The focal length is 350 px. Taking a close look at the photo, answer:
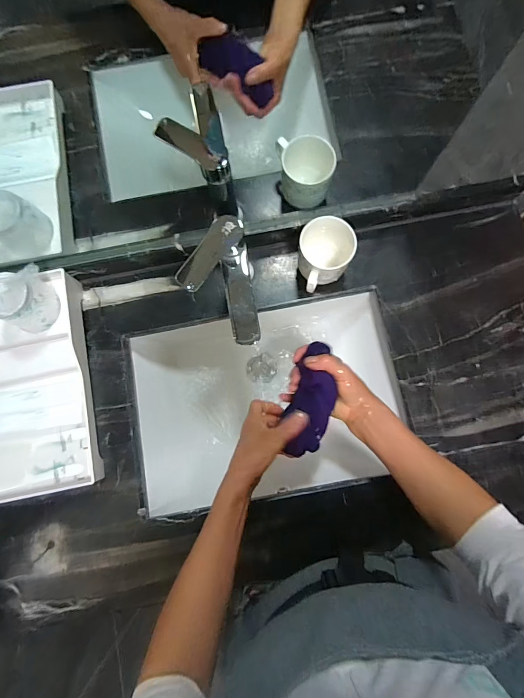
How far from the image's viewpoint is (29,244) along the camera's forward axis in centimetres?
53.6

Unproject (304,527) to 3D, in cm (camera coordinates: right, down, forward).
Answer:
(6.4, 26.9, 53.2)

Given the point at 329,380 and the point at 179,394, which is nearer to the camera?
the point at 329,380

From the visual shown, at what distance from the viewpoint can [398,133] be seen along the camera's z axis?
620 mm

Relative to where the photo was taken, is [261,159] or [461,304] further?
[261,159]

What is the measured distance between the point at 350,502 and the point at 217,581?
0.227 metres

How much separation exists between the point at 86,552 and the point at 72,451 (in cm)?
15.0

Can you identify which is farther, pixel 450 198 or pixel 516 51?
pixel 450 198

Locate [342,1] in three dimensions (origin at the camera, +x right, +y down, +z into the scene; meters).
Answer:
(0.152, -0.659, 0.668)

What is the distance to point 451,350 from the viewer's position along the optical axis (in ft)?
1.863

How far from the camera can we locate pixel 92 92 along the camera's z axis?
26.05 inches

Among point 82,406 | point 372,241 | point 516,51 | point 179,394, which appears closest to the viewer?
point 516,51

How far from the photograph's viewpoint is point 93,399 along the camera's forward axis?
561mm

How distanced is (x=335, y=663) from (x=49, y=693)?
672 mm

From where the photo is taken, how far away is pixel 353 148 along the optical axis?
62.5 centimetres

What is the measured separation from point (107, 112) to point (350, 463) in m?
0.792

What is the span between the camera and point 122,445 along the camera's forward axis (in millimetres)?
558

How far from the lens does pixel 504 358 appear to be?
1.852 feet

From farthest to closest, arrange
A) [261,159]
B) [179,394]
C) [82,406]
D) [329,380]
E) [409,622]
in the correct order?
1. [261,159]
2. [179,394]
3. [82,406]
4. [329,380]
5. [409,622]

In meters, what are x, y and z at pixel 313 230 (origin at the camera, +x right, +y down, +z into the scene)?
(0.074, -0.172, 0.511)

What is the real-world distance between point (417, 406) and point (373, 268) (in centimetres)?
23.5

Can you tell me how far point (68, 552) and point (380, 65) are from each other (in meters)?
0.978

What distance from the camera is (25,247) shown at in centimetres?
53.9
